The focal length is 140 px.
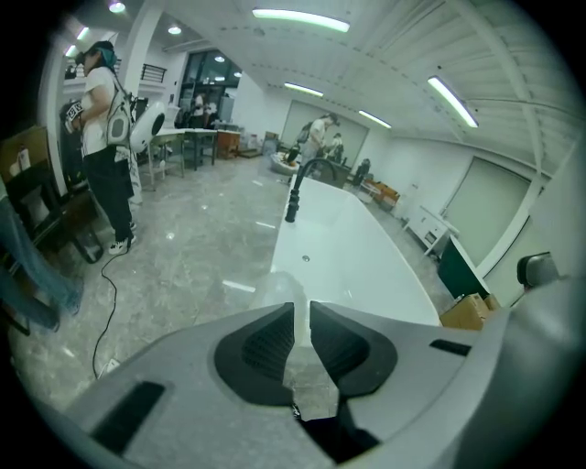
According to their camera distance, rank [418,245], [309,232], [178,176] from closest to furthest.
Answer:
[309,232], [178,176], [418,245]

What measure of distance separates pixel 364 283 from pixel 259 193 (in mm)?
1911

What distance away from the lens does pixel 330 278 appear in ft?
3.337

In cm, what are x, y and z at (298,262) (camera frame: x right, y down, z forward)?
(0.5, 20.1, 105.2)

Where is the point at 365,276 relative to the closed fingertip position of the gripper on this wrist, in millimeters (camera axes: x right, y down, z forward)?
(462, 221, 772)

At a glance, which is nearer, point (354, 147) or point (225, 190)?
point (225, 190)

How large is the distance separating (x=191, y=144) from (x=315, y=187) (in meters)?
2.561

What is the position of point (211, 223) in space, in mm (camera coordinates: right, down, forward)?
(-877, -135, 1279)

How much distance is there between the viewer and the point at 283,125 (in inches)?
180.79

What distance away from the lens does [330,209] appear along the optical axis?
59.29 inches

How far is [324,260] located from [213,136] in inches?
128.46

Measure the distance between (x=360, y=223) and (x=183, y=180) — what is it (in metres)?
2.615

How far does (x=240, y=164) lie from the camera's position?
317.2 cm

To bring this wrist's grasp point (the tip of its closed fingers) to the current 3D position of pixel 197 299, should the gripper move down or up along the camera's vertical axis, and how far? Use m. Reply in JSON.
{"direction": "down", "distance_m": 0.344}

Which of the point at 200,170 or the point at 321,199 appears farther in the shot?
the point at 200,170

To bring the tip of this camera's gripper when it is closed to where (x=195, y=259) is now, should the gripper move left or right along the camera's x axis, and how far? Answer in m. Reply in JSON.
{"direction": "left", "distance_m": 0.790}

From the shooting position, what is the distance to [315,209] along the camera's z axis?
1496 mm

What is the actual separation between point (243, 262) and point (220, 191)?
1.344m

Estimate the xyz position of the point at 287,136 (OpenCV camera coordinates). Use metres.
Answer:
(-0.376, -3.975, 4.860)

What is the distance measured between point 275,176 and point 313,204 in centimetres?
204.8

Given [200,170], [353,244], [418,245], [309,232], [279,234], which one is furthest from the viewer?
[418,245]

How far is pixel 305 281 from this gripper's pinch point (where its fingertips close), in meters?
0.872

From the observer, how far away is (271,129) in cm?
466.8

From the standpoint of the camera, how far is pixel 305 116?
4355mm

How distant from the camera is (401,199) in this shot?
3.577 meters

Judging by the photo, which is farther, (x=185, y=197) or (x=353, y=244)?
(x=185, y=197)

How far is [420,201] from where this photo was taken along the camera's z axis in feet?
10.047
